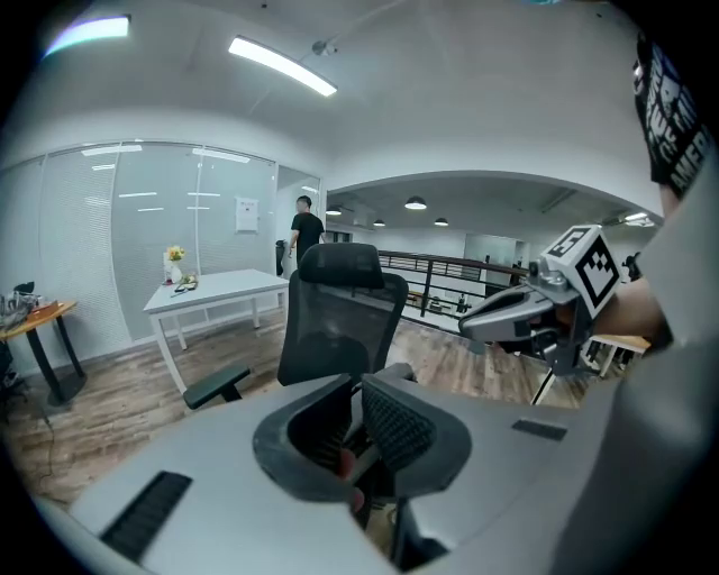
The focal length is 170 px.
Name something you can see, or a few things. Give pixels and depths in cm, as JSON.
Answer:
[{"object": "white table", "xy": [219, 289], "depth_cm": 101.9}]

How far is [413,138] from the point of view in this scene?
6.202ft

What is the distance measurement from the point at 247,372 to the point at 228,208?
7.666ft

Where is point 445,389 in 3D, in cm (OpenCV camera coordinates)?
(72.0, 81.3, 117.1)

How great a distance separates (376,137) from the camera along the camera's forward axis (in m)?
2.212

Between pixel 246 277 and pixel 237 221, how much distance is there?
1.212m

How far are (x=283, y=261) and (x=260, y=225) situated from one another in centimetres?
170.7

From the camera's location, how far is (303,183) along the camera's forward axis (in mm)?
2798

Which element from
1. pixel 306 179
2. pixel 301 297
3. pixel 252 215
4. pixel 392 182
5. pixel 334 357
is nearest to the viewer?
pixel 334 357

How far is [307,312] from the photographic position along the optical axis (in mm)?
710

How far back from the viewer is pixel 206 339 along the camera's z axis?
1597mm

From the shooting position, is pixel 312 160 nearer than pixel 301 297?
No

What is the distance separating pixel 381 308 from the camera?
25.74 inches

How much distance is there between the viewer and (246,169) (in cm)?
185.4

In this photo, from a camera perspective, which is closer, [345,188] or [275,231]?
[275,231]

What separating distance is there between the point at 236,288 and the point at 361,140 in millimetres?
3054

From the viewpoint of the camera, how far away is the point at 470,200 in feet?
12.368

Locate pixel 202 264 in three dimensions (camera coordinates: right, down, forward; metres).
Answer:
(-1.990, -0.325, 1.731)
